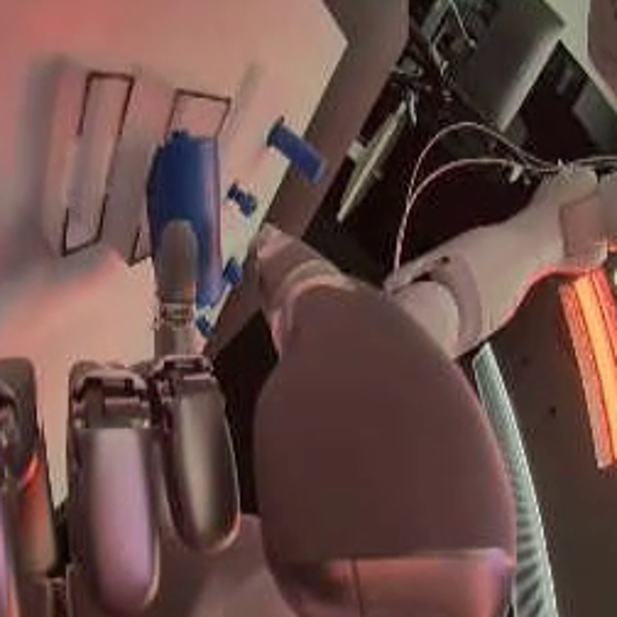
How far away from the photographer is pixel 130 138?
0.101 metres

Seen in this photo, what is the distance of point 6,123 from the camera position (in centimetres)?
6.2

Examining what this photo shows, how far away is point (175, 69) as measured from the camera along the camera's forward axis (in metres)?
0.118

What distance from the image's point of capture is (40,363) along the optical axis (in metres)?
0.126

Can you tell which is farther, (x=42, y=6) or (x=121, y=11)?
(x=121, y=11)

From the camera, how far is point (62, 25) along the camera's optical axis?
63mm

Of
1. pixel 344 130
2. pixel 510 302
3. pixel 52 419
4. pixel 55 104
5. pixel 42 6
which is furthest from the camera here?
pixel 344 130

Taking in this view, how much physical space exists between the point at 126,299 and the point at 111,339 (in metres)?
0.026

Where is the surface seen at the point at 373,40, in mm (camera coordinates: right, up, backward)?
(92, 266, -367)

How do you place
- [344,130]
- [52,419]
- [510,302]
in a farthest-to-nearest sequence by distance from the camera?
[344,130] → [510,302] → [52,419]

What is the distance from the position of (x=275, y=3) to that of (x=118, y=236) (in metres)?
0.132

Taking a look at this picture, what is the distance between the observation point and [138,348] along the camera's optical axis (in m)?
0.232

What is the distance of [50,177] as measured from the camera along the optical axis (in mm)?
87

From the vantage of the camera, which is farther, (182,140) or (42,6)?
(182,140)

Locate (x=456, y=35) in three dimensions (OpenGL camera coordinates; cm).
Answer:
(65.7, 89.7, -116.7)

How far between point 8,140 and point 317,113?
309mm

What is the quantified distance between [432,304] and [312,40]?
23.4 centimetres

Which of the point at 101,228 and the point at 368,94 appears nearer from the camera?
the point at 101,228

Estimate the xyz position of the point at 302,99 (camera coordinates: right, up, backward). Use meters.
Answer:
(0.000, 0.144, -0.265)

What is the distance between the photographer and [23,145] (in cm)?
7.1

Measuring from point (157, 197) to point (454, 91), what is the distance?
0.909 metres

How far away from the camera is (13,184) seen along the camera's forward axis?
0.074 metres

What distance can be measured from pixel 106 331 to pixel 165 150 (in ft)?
0.367
